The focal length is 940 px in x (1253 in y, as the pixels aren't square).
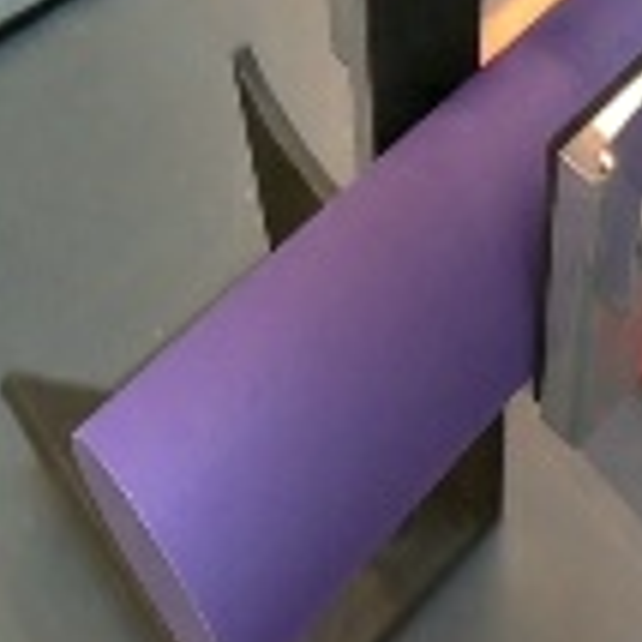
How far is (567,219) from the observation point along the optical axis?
0.407ft

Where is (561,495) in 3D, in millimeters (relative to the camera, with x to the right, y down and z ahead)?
(79, 43, 301)

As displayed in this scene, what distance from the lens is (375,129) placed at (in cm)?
16.0

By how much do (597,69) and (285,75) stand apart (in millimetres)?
286

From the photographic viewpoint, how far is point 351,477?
0.415 ft

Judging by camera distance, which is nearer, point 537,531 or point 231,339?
point 231,339

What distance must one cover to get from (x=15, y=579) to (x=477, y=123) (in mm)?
228

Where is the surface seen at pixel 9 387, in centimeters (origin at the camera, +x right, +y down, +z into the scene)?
(-9.5, 1.6, 30.7)

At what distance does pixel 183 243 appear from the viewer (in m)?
0.380

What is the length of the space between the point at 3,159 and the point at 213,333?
0.315 m

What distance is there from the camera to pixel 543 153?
0.142m

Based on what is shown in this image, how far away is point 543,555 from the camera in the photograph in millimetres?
291

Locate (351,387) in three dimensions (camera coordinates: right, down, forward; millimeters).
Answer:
(4, 7, 127)

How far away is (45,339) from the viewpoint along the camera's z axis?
1.198 feet

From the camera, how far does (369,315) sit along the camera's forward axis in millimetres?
129

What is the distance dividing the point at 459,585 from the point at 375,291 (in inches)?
6.92

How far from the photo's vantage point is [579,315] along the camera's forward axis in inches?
5.16

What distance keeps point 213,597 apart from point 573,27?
9.0 centimetres

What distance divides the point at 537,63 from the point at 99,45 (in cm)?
33.2
